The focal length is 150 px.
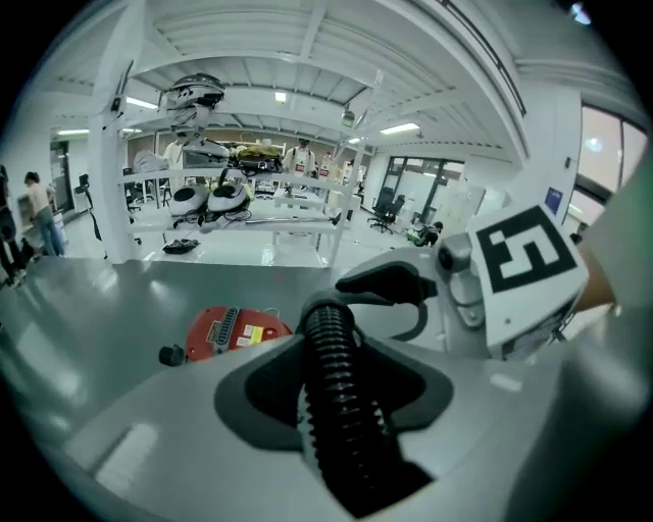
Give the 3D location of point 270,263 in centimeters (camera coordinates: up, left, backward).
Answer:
(-3.1, 61.4, -149.2)

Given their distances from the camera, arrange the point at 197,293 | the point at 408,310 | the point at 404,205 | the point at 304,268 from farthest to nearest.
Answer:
the point at 404,205, the point at 304,268, the point at 408,310, the point at 197,293

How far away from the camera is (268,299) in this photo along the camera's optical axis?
981mm

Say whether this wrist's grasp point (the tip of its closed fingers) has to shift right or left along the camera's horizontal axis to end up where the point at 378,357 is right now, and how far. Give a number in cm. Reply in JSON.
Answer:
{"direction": "right", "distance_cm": 2.2}

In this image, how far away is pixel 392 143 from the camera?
4.47 meters

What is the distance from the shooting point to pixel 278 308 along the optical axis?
3.069 feet

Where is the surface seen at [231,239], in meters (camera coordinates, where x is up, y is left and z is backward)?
(0.278, 1.297, -1.771)

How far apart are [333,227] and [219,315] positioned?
1126 millimetres

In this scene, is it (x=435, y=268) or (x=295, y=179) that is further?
(x=295, y=179)

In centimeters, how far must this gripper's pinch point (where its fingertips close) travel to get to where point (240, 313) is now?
38.3

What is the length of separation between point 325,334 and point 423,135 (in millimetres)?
4950

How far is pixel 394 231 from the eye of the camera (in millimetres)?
4380

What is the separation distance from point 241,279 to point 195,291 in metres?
0.34

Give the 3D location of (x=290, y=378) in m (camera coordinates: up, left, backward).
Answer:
(-0.078, 0.027, -0.085)

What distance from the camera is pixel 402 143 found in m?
4.21

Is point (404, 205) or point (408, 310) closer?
point (408, 310)

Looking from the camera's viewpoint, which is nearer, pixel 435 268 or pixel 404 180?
pixel 435 268

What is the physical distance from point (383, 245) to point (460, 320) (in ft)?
10.82

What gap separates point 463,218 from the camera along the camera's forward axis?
2.46m

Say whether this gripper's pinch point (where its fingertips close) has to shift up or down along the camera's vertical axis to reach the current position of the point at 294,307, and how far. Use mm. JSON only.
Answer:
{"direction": "down", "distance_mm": 256}

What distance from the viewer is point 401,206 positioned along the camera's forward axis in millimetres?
3927

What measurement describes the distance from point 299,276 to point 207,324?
93.6 cm

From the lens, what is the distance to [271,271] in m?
1.23

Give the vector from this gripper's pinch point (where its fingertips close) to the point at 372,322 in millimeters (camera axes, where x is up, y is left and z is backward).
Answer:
(-374, -274, -886)

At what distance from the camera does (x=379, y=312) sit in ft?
3.56

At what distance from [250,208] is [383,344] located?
5.255 ft

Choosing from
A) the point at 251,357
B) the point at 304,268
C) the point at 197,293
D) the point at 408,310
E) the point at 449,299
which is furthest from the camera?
the point at 304,268
